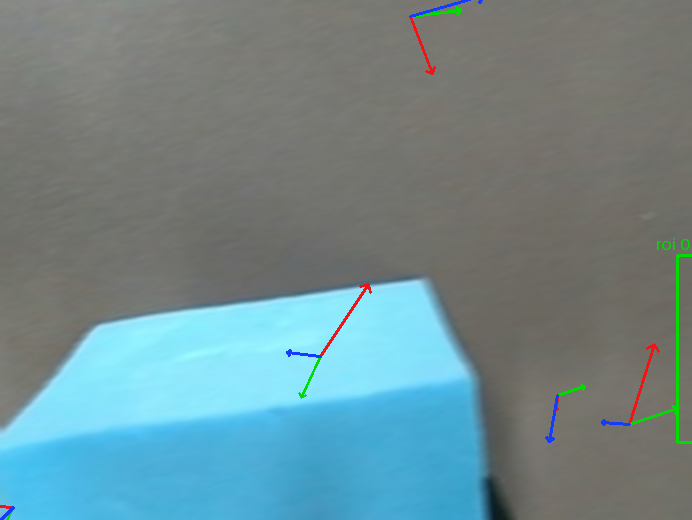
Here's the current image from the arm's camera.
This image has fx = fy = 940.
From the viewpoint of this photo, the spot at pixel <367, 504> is 0.116 m away.
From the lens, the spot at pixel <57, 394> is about 0.132 m away.
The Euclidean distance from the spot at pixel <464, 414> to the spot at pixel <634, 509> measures 0.088 m.
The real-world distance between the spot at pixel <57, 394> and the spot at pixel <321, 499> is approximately 0.042 m.
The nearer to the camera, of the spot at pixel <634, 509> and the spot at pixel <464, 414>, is the spot at pixel <464, 414>.
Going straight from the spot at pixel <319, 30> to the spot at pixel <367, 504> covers 0.088 m.
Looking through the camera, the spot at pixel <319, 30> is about 0.167 m away.
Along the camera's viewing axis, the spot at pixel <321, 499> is 0.115 m out.
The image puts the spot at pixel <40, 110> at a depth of 0.168 m.
